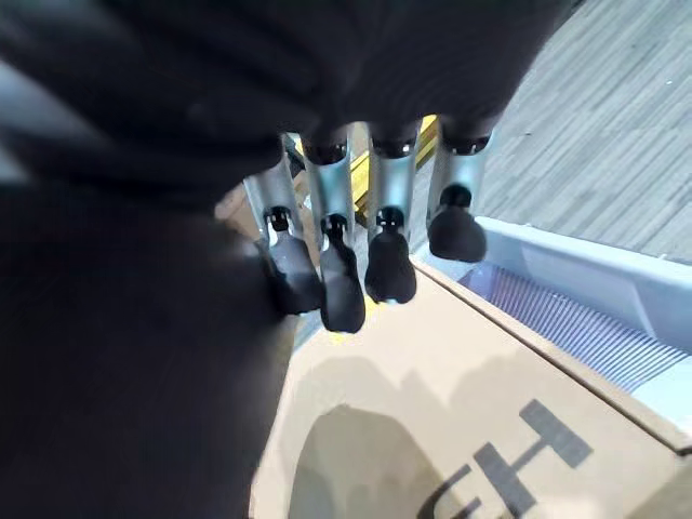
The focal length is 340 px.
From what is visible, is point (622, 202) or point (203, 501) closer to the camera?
point (203, 501)

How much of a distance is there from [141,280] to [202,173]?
24 millimetres

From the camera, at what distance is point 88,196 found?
6.2 centimetres

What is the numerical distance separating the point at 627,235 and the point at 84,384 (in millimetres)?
1136

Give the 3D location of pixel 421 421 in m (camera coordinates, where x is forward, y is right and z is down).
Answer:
(0.265, 0.071, 0.112)

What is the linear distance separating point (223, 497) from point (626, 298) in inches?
13.93

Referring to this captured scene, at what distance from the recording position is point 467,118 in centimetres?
8.6

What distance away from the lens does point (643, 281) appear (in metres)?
0.28

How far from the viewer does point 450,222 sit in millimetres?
104

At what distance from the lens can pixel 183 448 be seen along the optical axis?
0.08m

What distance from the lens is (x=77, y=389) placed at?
0.215ft

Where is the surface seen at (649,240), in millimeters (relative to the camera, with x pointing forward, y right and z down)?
(815, 767, -87)

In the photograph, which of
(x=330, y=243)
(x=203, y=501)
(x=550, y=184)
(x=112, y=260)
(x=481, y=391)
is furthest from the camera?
(x=550, y=184)

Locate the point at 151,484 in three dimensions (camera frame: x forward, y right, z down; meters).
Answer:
(0.073, -0.038, 0.045)

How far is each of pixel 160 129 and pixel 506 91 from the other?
0.08m

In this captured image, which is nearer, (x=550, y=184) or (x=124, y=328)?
(x=124, y=328)

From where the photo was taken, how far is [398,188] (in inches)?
4.32

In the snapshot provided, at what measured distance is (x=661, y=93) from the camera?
44.01 inches

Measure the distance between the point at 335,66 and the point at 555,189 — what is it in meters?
1.34

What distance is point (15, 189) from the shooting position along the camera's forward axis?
58 millimetres

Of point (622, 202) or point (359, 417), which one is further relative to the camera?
point (622, 202)

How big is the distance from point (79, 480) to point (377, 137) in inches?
4.11

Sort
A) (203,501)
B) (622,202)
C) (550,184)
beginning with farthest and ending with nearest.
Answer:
1. (550,184)
2. (622,202)
3. (203,501)
